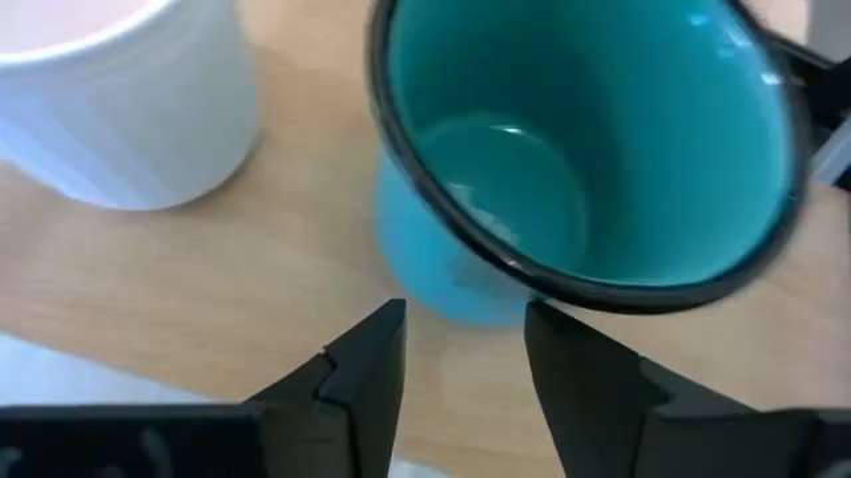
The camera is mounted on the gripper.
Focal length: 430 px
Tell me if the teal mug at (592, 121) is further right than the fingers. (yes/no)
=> Yes.
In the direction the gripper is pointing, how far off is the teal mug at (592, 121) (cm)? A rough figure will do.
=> 6 centimetres.
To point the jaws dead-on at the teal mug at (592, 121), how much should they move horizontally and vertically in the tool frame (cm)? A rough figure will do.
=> 5 centimetres to the right; 4 centimetres up.
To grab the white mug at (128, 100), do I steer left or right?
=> Left.
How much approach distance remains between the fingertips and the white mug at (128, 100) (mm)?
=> 10 millimetres.
